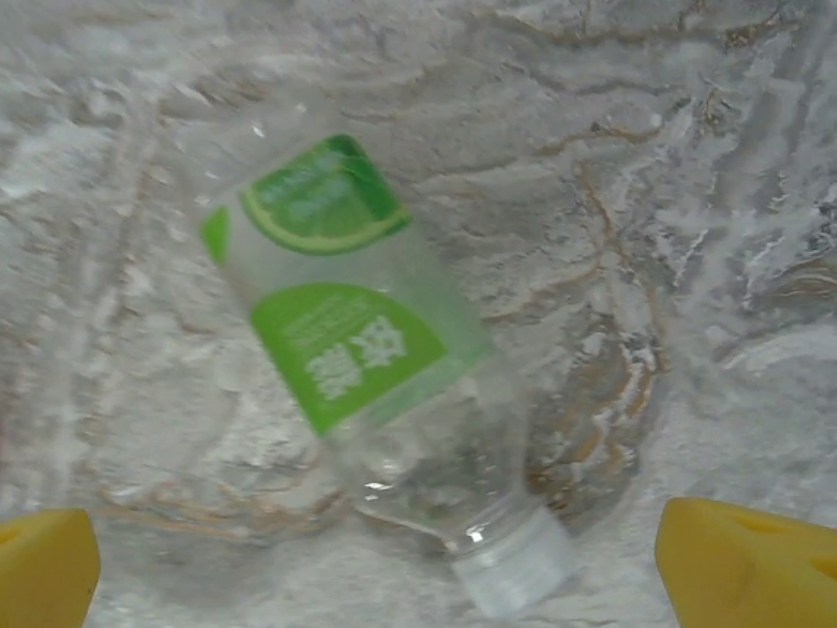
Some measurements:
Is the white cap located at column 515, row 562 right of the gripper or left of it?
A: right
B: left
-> A: right
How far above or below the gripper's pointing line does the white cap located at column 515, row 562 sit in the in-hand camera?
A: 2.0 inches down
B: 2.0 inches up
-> A: 2.0 inches down
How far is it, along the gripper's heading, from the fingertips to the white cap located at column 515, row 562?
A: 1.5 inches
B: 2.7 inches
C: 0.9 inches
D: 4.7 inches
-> A: 1.5 inches
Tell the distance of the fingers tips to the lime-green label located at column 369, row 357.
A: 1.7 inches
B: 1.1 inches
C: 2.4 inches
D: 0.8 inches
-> C: 2.4 inches
